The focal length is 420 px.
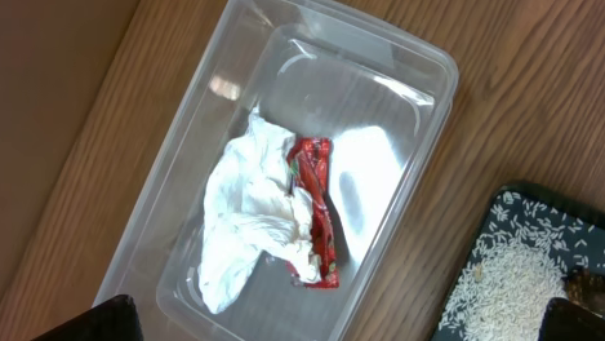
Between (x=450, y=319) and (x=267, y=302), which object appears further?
(x=267, y=302)

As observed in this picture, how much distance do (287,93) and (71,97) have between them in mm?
234

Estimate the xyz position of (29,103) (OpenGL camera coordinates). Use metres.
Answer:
(-0.265, 0.065, -0.428)

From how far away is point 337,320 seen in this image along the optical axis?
393 millimetres

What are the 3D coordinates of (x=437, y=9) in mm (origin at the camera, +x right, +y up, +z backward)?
(127, 150, -378)

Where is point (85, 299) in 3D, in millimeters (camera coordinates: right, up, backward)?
(-238, -142, -483)

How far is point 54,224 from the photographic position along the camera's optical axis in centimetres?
49.9

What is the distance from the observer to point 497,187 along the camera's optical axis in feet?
1.173

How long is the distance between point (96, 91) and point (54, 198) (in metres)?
0.132

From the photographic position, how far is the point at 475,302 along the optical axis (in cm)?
35.7

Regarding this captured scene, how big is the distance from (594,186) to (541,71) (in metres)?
0.109

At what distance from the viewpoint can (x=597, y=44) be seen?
1.104 feet

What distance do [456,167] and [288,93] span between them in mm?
175

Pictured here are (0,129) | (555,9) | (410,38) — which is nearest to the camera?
(410,38)

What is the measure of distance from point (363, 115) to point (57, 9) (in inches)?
11.86

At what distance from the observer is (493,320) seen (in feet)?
1.153

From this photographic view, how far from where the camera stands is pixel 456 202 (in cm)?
36.8

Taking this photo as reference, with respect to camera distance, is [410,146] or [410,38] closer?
[410,38]

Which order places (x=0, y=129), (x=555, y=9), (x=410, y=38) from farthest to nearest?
(x=0, y=129) → (x=555, y=9) → (x=410, y=38)

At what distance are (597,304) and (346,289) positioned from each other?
211 millimetres

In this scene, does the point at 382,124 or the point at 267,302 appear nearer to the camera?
the point at 382,124

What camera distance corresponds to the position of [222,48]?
0.342 m

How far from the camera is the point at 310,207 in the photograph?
367 millimetres
